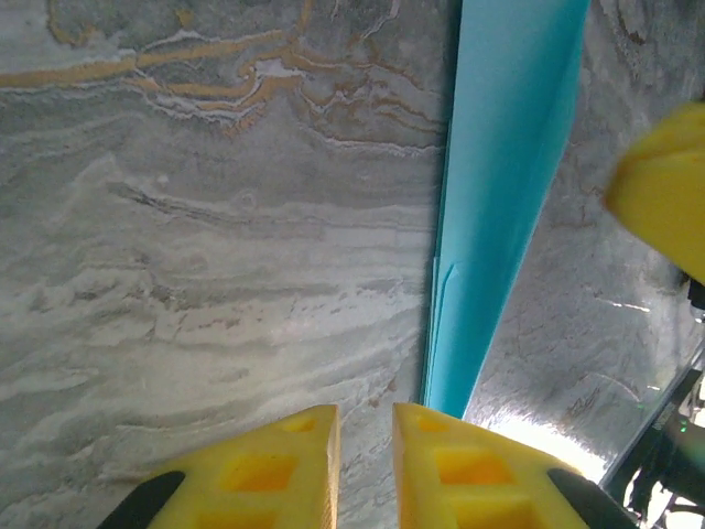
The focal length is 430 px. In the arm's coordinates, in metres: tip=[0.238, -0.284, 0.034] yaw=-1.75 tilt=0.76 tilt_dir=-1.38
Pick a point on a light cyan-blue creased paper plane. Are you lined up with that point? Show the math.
Light cyan-blue creased paper plane: pixel (520, 46)
Where the gripper would land, going straight down: (307, 391)
Gap right in the picture ≈ 0.083 m
Gap up in the picture ≈ 0.095 m
Picture right, in the arm's axes = (cos(yaw), sin(yaw)) = (cos(-1.75), sin(-1.75)) = (-0.178, -0.984)
Picture up, in the arm's axes = (-sin(yaw), cos(yaw)) = (0.984, -0.178)
Move = gap right × picture right + gap up × picture up = 0.083 × (-0.178, -0.984) + 0.095 × (0.984, -0.178) = (0.079, -0.099) m
Goal = tip + move = (0.238, -0.284) + (0.079, -0.099) = (0.317, -0.383) m
Distance to move = √(0.079² + (-0.099)²) = 0.127 m
Lined up (within 0.02 m)? 0.127 ≥ 0.02, so no
